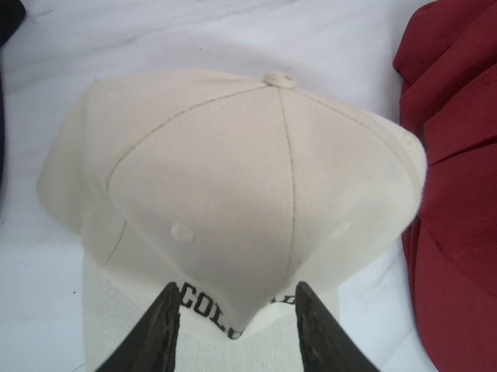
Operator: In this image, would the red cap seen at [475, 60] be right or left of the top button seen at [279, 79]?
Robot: Right
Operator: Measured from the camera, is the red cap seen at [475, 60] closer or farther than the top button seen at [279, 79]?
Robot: Farther
